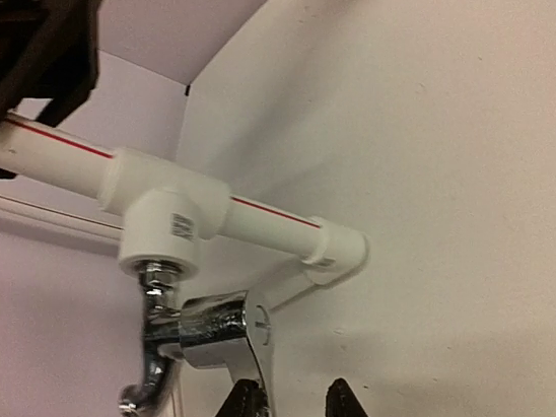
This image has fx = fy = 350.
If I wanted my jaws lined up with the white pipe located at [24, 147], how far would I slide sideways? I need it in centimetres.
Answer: left 11.2
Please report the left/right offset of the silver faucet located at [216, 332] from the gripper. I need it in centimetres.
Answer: left 2.9
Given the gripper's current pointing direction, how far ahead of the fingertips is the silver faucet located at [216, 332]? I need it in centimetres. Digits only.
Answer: 2.7
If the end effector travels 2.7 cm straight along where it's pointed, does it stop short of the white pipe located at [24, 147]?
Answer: yep
